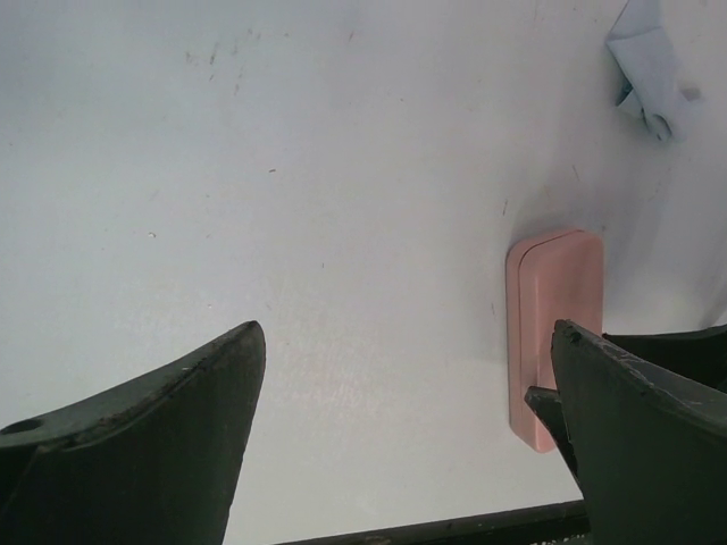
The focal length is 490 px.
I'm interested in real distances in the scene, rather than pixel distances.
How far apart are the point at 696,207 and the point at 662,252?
0.056 metres

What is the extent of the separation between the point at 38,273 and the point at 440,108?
0.677 feet

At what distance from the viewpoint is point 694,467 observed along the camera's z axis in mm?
69

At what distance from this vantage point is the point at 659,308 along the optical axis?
1.391ft

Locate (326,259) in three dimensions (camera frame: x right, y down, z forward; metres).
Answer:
(-0.019, -0.007, 0.266)

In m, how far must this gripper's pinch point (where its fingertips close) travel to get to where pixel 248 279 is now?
0.124

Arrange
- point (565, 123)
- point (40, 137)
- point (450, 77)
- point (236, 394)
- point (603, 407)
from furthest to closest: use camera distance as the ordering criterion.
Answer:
point (565, 123)
point (450, 77)
point (40, 137)
point (236, 394)
point (603, 407)

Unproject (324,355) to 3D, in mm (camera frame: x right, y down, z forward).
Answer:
(-21, 47, 281)

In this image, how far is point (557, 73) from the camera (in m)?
0.300

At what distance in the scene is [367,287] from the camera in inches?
11.09

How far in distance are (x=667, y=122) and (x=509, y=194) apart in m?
0.140

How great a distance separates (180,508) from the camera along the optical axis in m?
0.099

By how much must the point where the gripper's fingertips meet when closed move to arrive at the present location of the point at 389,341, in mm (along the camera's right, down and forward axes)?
(3, 24, 150)

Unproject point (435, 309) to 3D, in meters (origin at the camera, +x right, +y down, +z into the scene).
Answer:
(0.047, 0.023, 0.308)

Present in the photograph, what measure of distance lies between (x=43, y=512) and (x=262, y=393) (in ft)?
0.686

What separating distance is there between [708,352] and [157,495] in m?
0.332

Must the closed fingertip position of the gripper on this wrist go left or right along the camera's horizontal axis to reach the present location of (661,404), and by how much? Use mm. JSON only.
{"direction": "right", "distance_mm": 38}

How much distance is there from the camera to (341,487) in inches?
12.32

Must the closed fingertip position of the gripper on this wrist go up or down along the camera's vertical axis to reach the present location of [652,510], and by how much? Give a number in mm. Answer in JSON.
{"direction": "down", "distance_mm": 24}

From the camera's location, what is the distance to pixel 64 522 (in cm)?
6.8

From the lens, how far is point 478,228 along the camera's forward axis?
0.305m

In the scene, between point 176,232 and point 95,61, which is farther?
point 176,232

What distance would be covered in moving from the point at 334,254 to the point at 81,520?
20.2 cm

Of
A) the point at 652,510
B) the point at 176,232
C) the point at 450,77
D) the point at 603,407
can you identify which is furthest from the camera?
the point at 450,77

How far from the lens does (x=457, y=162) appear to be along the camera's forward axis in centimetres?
28.5

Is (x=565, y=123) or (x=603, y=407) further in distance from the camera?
(x=565, y=123)

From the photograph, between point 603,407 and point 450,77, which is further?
point 450,77
